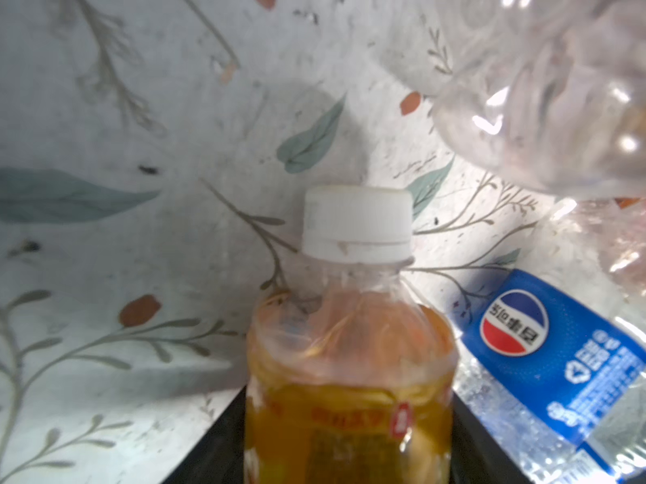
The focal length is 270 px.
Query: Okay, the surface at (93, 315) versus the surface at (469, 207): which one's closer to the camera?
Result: surface at (93, 315)
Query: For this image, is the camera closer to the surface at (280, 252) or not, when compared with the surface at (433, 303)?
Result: yes
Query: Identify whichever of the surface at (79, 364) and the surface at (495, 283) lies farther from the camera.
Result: surface at (495, 283)
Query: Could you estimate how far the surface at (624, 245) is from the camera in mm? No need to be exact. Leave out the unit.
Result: 101
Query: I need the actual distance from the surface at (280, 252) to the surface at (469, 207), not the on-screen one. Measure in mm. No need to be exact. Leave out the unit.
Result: 83
